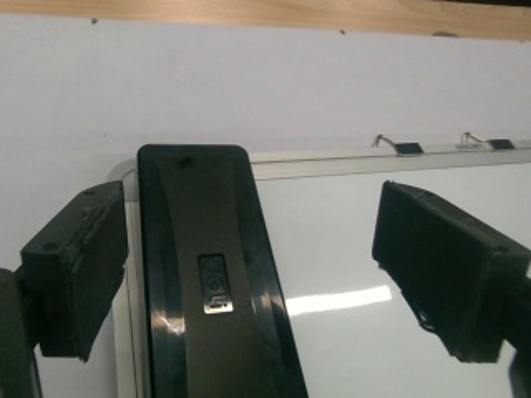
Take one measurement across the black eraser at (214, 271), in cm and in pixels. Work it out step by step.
Physical size ≈ 4.9 cm
Opposite edges: (141, 275), (276, 269)
Size in pixels = √((276 - 141)² + (275 - 269)²) = 135 px
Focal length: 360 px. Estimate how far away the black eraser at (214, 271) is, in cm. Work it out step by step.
Distance = focal length · physical size / size in pixels = 360 · 4.9 / 135 = 13.1 cm
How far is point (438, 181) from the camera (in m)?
0.21
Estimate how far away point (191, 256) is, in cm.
13.0
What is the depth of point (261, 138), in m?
0.22
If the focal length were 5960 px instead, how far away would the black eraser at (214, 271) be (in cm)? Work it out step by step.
Distance = focal length · physical size / size in pixels = 5960 · 4.9 / 135 = 216.3 cm
